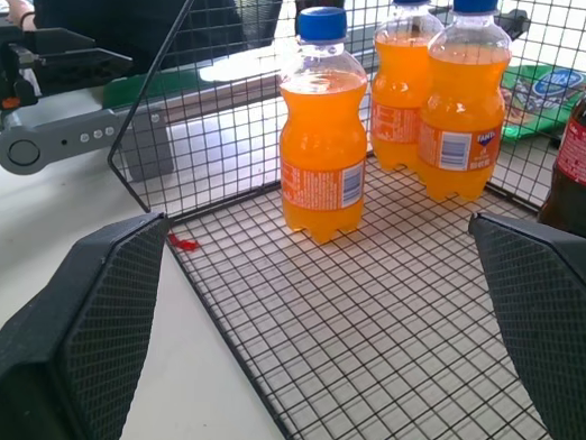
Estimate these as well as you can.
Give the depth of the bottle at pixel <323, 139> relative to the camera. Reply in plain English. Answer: The estimated depth of the bottle at pixel <323, 139> from the camera is 28.8 centimeters.
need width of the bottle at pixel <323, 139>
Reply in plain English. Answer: Measured across, the bottle at pixel <323, 139> comes to 5.1 centimeters.
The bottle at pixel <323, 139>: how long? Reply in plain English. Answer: Measured along its longest side, the bottle at pixel <323, 139> is about 15.9 centimeters.
